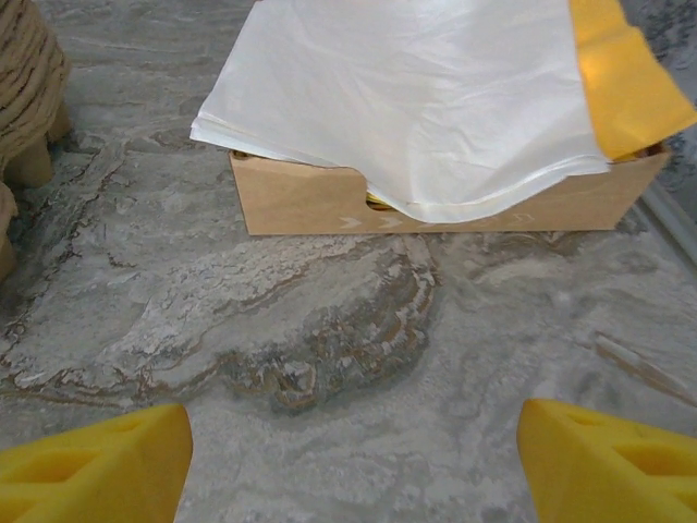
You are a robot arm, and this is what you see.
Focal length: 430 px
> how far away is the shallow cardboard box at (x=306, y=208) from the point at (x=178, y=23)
about 27.1 cm
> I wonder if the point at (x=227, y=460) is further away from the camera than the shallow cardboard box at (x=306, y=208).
no
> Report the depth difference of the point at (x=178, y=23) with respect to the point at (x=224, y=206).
about 11.8 cm
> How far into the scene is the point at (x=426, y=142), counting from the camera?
about 22.0 cm
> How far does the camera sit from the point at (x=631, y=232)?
about 24.1 cm
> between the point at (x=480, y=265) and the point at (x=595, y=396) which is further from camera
the point at (x=480, y=265)
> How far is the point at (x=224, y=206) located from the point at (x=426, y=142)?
about 12.0 cm
